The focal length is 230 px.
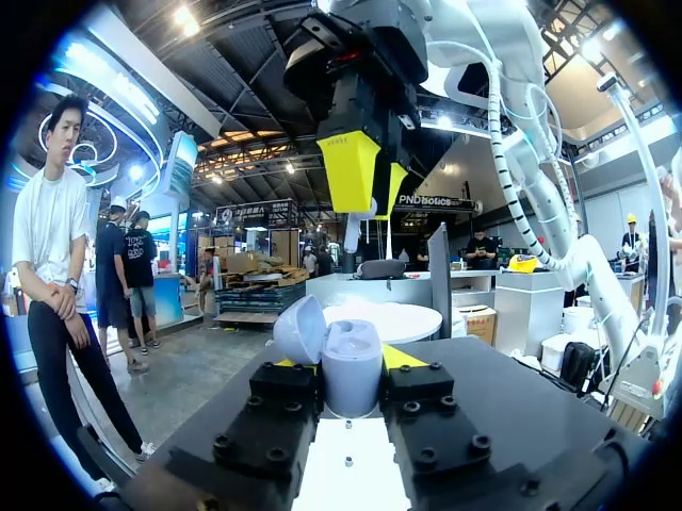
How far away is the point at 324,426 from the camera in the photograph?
26.8 cm

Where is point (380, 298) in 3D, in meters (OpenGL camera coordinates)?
(0.196, -0.250, -1.455)

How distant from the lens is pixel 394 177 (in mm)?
127

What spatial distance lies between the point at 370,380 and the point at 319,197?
6140 mm

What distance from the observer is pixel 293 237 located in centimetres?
541.4

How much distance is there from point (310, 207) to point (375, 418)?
5.912m

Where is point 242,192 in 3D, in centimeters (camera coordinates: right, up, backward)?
(-316.1, 199.1, -577.0)

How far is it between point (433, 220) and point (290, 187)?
12.991ft

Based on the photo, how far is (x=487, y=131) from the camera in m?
2.937

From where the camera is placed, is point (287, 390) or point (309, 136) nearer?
point (287, 390)

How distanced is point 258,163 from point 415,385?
20.355 ft

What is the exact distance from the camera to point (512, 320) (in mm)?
1741

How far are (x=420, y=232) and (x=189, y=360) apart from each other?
5.414m

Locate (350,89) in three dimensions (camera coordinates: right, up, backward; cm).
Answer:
(-0.1, 9.0, -9.4)

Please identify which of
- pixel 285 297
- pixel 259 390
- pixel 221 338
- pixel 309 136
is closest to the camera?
pixel 259 390

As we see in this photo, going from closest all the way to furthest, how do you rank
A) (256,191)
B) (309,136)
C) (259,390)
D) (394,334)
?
(259,390)
(394,334)
(309,136)
(256,191)

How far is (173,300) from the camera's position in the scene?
90.84 inches

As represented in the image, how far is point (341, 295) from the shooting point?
1.477m

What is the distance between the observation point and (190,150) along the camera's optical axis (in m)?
2.485

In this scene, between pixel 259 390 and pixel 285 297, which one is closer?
pixel 259 390

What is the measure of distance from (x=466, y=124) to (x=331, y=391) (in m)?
4.266

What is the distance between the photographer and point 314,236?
5699mm
